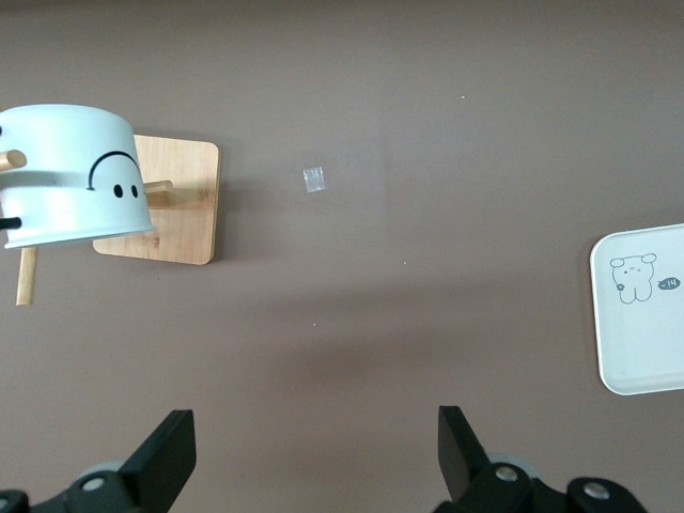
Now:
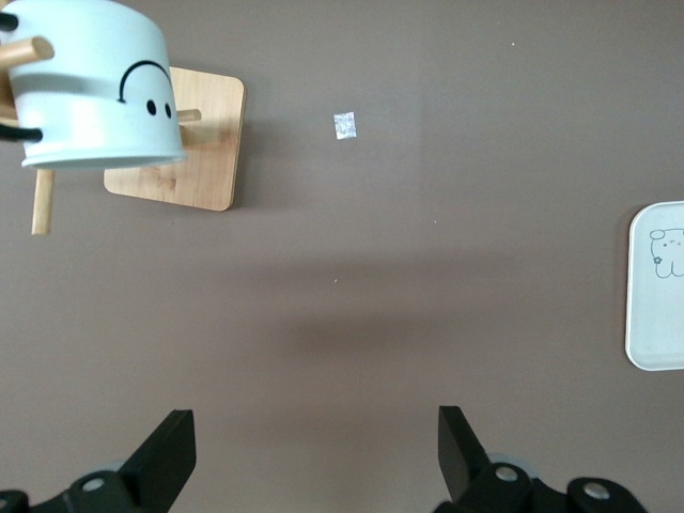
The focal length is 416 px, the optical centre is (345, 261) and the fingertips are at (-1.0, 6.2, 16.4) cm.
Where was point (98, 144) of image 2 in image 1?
[70, 227]
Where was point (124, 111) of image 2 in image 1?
[93, 197]
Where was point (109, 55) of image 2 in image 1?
[78, 151]
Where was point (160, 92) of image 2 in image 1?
[127, 176]
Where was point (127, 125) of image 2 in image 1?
[96, 209]
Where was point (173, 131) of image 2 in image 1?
[140, 208]
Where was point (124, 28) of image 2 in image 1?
[91, 127]
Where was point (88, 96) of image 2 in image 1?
[60, 187]
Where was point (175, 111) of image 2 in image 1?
[142, 189]
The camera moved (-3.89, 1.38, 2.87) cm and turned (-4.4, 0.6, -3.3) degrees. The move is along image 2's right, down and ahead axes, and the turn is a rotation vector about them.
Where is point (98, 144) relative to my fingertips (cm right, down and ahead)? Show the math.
In image 1: (70, 227)
Lens distortion: small
With the camera's turn undone = (70, 227) rotated by (4.4, -0.6, 3.3) degrees = (64, 178)
Disparity in x = 64 - 98 = -34 px
Pixels from centre = 64 - 345 = -281 px
Depth = (focal length * move right - pixels from centre * move ahead) / disparity = (416 * (-3.89) - (-281) * 2.87) / (-34) = (-1618.24 - (-806.47)) / (-34) = -811.77 / (-34) = 23.9 cm
Right of the camera: about -14.4 cm
Down from the camera: about -6.8 cm
Offset = (right, down, depth) - fingertips = (-14.4, -6.8, 23.9) - (-1.0, 6.2, 16.4) = (-13.4, -13.0, 7.5) cm
Would the fingertips close on that exact spot? no
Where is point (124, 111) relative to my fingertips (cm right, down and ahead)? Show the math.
In image 1: (93, 197)
Lens distortion: small
With the camera's turn undone = (93, 197) rotated by (4.4, -0.6, 3.3) degrees = (88, 148)
Disparity in y = 148 - 111 = 37 px
Pixels from centre = 148 - 261 = -113 px
Depth = (focal length * move down - pixels from centre * move ahead) / disparity = (416 * 1.38 - (-113) * 2.87) / 37 = (574.08 - (-324.31)) / 37 = 898.39 / 37 = 24.3 cm
Right of the camera: about -13.1 cm
Down from the camera: about -8.8 cm
Offset = (right, down, depth) - fingertips = (-13.1, -8.8, 24.3) - (-1.0, 6.2, 16.4) = (-12.1, -15.0, 7.9) cm
Would the fingertips close on that exact spot? no
